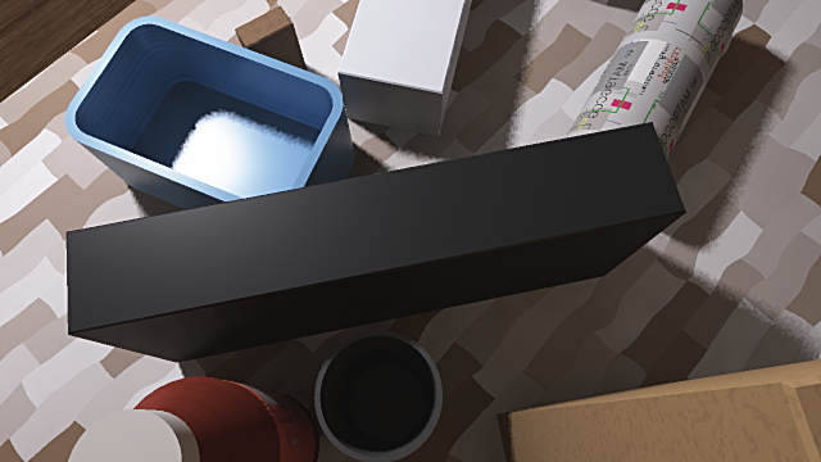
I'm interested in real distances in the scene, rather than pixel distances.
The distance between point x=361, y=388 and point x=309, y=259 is 11.0 centimetres.
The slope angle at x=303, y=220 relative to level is 0 deg.
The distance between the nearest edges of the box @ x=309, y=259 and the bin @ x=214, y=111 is 0.9 centimetres.
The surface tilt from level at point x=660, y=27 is 27 deg.
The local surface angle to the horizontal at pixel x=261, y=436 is 66 deg.
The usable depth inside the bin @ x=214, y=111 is 5.4 centimetres.
